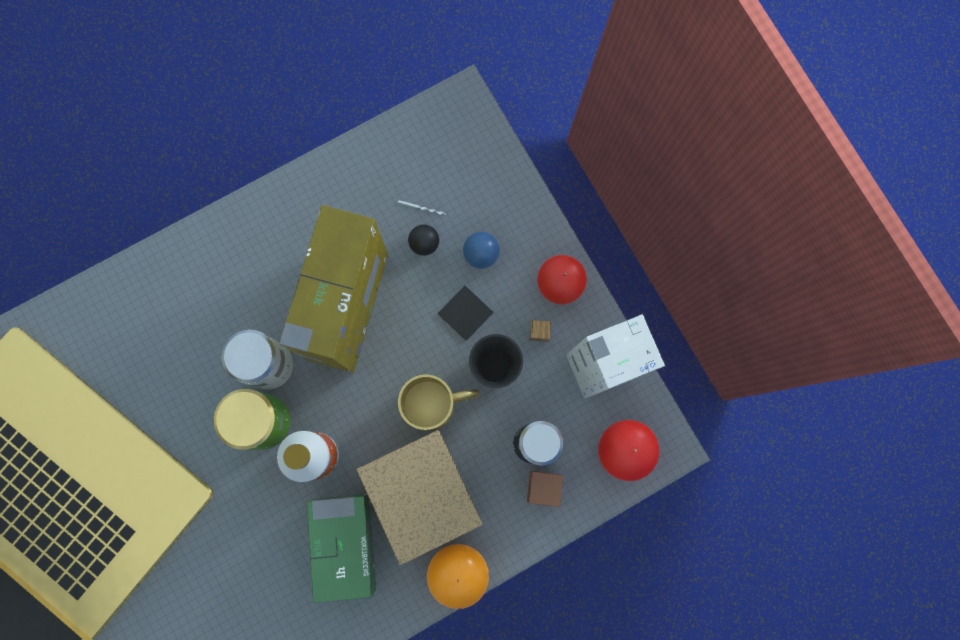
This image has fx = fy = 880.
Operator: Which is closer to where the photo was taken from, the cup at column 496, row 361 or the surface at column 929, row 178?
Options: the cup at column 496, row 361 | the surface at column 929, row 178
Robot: the cup at column 496, row 361
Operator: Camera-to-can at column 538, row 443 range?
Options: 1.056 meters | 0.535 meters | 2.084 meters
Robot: 1.056 meters
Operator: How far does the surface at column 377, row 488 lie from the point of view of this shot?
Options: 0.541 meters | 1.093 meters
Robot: 1.093 meters
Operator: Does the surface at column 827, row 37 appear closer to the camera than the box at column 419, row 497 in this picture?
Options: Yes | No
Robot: No
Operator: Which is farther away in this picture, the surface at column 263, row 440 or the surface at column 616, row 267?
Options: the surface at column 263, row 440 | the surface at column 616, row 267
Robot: the surface at column 616, row 267
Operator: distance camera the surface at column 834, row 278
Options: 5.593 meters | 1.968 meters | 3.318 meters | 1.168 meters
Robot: 1.168 meters
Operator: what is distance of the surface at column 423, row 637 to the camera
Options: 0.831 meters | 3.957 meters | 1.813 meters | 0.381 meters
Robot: 1.813 meters
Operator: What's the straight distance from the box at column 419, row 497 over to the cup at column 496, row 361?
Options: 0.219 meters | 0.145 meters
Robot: 0.219 meters
